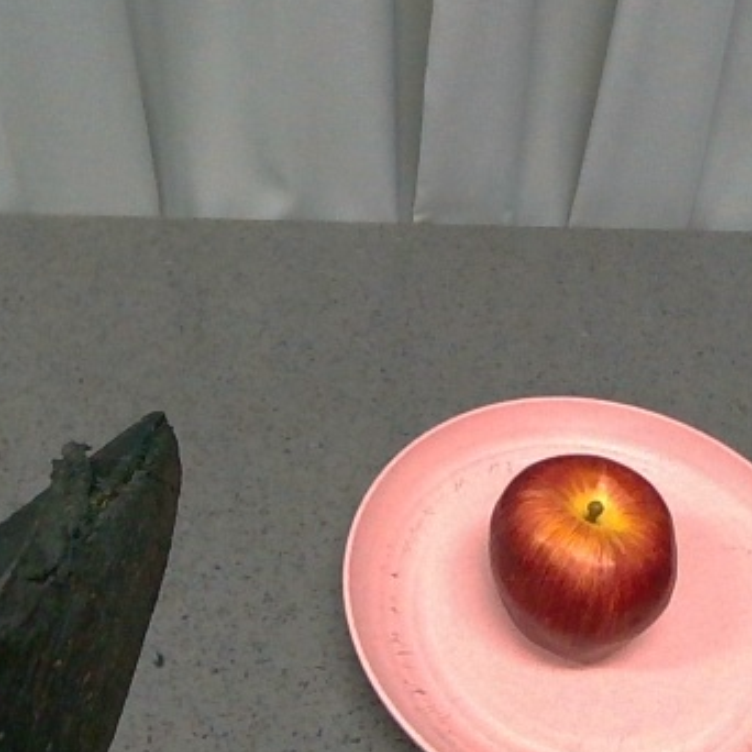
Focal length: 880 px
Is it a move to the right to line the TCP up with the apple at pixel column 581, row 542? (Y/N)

Y

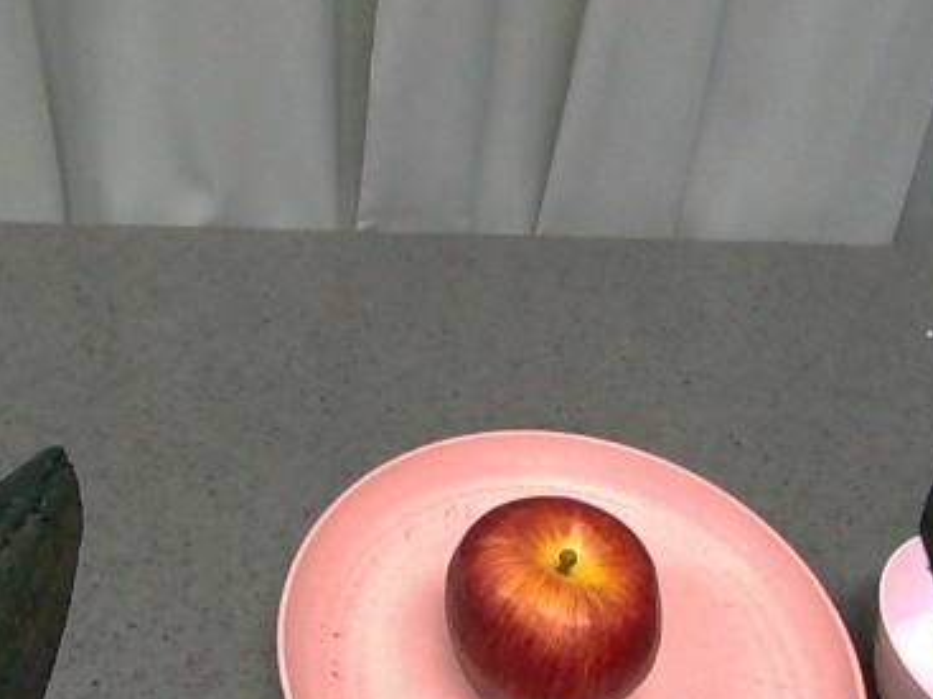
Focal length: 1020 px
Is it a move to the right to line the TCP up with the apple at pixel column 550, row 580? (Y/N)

Y

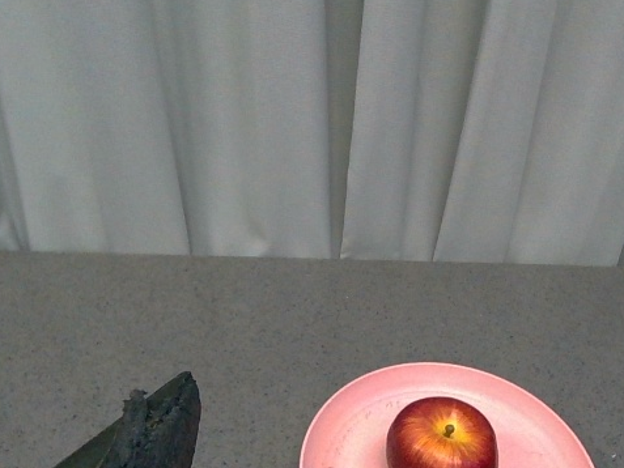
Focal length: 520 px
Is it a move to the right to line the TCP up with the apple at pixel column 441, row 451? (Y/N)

Y

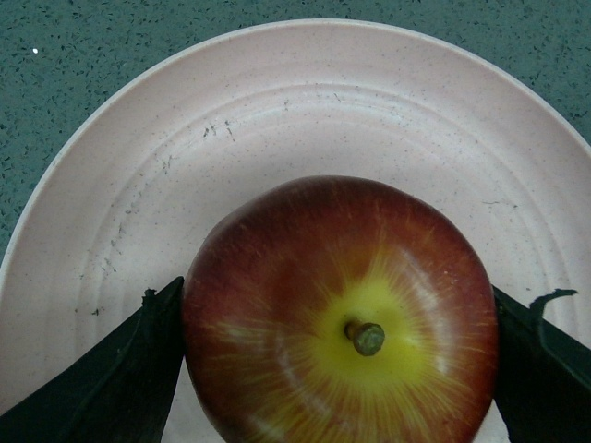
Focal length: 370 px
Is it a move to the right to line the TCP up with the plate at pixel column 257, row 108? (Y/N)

N

